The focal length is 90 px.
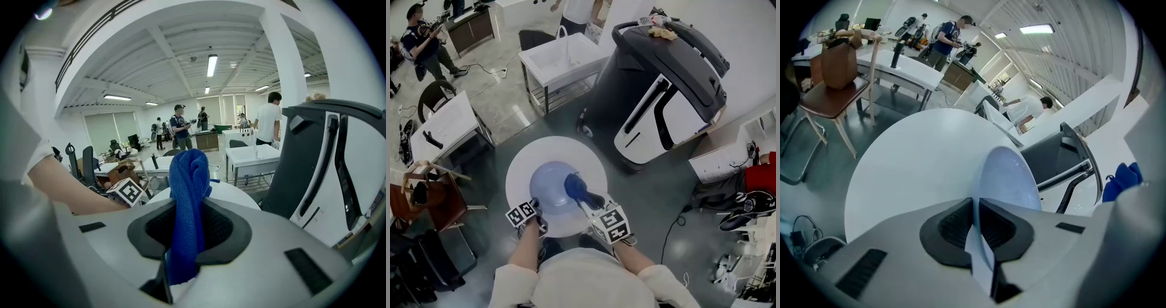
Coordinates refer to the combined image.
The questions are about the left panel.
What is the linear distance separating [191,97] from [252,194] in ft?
16.993

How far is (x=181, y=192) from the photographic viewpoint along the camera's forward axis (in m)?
0.094

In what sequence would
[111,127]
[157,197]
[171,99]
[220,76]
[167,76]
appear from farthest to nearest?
[171,99] > [111,127] > [220,76] > [167,76] > [157,197]

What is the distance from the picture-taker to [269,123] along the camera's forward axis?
4.086 ft

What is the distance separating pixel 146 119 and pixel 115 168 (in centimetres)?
434.0

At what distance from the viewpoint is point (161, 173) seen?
107.5cm

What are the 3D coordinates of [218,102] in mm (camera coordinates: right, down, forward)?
(1532, -2893, 4774)

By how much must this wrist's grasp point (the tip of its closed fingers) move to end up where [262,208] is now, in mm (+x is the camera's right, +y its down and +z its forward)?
(669, 470, 542)

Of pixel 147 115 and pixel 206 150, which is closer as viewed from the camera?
pixel 206 150

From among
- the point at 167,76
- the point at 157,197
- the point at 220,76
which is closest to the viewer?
the point at 157,197

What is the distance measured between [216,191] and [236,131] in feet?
11.129

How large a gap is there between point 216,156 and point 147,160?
2112 millimetres

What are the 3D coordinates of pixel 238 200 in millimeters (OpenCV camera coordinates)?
(193, 199, 325)

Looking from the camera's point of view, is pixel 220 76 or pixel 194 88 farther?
pixel 194 88

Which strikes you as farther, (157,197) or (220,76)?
(220,76)

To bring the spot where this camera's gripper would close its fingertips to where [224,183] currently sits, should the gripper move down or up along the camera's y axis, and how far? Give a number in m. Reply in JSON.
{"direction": "down", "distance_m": 0.107}

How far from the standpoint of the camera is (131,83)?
7.472ft

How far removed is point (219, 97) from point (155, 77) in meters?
3.652

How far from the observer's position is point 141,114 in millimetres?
4797

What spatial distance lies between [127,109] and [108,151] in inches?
106.47

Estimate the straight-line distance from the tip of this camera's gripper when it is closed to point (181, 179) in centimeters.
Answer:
2.4

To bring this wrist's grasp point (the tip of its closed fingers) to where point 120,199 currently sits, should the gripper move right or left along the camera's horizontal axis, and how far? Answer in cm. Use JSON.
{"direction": "left", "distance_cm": 18.9}

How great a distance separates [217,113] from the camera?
16.561 ft

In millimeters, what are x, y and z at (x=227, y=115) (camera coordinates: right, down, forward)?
(2175, -2210, 5052)

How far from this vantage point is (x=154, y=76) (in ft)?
7.578

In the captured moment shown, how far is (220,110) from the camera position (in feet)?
16.244

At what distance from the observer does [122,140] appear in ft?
14.486
